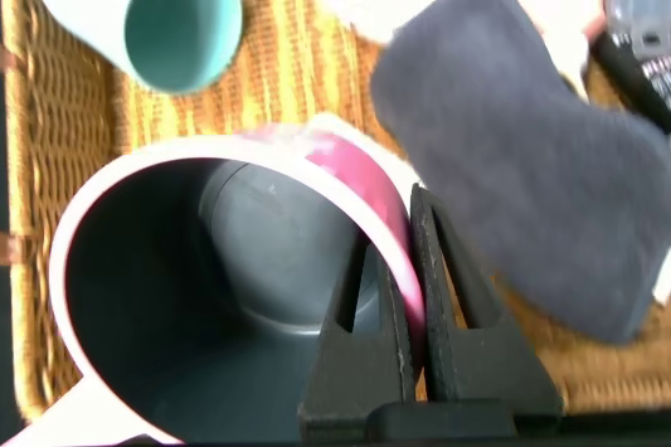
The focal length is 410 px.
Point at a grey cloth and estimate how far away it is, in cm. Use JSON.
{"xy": [533, 158], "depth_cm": 16.8}
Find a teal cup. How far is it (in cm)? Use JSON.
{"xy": [183, 39], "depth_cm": 25.9}
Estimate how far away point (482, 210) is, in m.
0.189
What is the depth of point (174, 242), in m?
0.108
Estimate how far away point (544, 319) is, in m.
0.214
